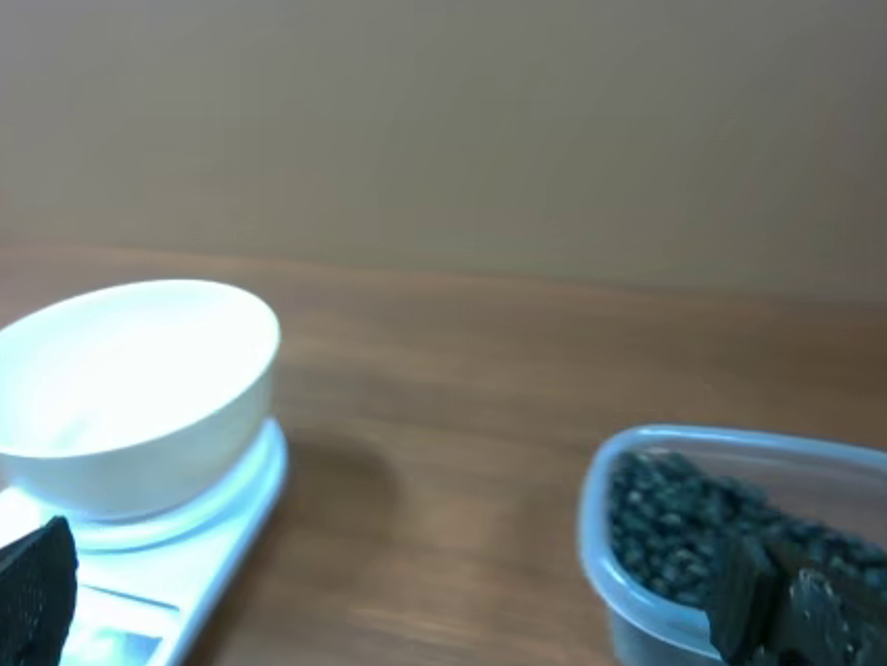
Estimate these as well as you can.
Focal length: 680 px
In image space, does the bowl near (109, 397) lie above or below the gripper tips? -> Above
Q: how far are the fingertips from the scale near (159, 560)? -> ~28.7 cm
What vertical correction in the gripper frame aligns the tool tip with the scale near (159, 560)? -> Down by 18.1 cm
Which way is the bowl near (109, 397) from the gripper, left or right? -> Left
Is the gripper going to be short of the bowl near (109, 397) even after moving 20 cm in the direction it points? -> Yes
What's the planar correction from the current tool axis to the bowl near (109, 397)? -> Left by 19.1 cm and down by 15.5 cm
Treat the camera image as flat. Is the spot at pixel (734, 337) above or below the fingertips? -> Above
